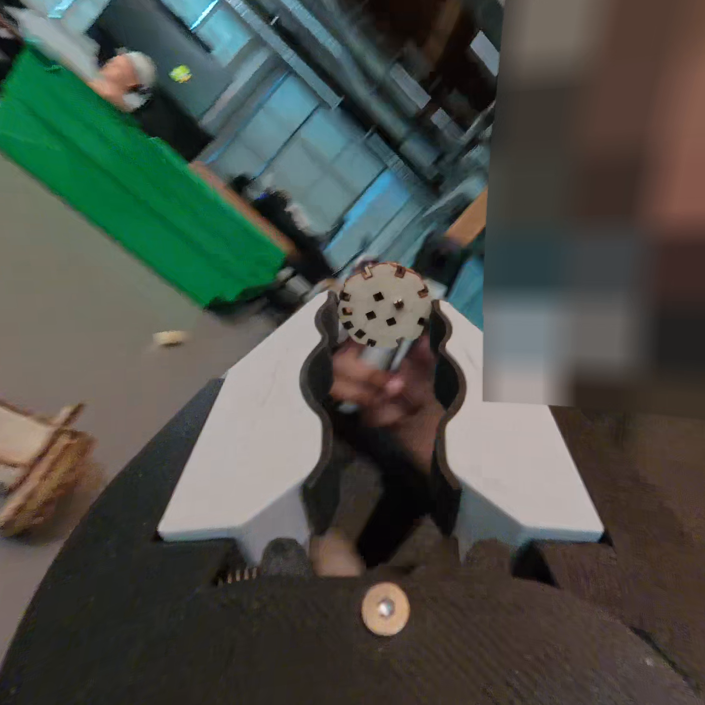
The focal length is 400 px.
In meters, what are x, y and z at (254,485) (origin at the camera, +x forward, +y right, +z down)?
(0.073, -0.016, 0.023)

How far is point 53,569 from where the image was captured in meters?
0.065

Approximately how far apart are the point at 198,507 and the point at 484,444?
0.052 metres

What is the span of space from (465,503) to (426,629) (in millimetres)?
24

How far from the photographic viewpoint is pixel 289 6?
4.478 meters

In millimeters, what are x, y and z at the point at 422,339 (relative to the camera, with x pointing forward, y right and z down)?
(334, 62, -12)

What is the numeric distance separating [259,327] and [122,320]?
264mm

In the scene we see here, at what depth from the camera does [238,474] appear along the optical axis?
75 mm

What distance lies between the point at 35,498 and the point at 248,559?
0.340 ft

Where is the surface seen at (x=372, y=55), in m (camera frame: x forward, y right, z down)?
(4.202, 0.246, -3.233)

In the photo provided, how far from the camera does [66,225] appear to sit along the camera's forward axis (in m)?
0.390

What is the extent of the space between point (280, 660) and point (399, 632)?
0.048ft

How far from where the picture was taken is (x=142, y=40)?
16.021ft

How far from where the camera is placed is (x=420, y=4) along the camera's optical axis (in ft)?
11.894

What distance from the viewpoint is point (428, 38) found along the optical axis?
3850 mm

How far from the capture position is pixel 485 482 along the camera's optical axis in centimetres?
6.9

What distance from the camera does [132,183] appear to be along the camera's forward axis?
16.92 inches

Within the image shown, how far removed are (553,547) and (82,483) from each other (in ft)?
0.613
